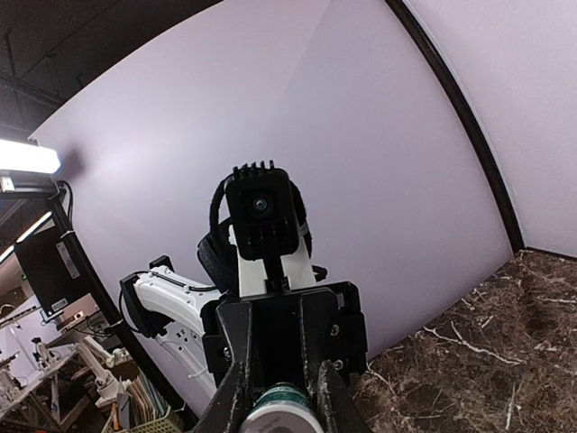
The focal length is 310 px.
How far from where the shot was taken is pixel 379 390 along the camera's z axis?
53.2 centimetres

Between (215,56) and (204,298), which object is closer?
(204,298)

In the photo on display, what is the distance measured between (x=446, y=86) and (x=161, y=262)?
75.3 centimetres

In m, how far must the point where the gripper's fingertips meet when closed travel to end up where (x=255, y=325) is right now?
0.072

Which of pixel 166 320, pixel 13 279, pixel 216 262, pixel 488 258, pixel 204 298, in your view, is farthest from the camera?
pixel 13 279

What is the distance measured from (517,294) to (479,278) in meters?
0.180

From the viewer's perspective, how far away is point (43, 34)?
1815 millimetres

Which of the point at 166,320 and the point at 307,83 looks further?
the point at 307,83

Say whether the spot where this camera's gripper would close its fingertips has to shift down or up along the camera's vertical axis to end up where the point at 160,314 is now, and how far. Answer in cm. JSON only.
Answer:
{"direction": "down", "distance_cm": 10.7}

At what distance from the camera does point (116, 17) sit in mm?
2213

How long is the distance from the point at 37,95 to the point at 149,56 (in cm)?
265.8

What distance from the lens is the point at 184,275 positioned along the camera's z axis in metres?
0.669

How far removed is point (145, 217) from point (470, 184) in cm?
79.6

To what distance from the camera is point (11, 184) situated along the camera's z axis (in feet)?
1.470

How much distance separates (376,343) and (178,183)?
603mm

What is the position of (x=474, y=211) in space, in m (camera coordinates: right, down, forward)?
(0.501, -0.015, 0.689)

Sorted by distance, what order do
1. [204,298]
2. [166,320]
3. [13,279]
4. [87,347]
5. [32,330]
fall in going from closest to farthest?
1. [204,298]
2. [166,320]
3. [87,347]
4. [32,330]
5. [13,279]

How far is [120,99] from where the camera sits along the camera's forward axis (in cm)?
63.6

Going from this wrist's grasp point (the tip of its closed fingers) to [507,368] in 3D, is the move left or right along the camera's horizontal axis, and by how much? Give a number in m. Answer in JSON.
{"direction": "right", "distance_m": 0.382}

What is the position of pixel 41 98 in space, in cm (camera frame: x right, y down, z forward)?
(-229.8, -114.2, 221.8)

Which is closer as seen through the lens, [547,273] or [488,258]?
[547,273]

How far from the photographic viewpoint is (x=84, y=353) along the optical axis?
103.0cm

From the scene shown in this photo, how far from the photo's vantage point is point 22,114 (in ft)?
6.818

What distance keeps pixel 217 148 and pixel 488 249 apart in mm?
732

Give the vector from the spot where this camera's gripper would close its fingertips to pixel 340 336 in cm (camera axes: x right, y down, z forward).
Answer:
(3.8, 2.4, 9.0)

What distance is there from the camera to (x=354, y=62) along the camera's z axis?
654 mm

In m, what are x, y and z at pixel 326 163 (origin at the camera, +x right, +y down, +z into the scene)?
(0.102, -0.117, 0.666)
